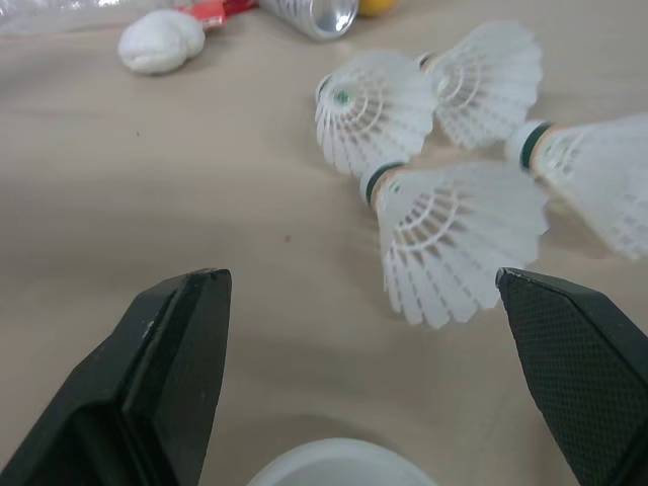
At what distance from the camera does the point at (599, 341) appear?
6.4 centimeters
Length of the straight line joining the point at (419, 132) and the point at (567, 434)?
18.6 centimeters
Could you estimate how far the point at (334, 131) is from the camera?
23.0 centimeters
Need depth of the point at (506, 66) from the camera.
23.4 centimeters
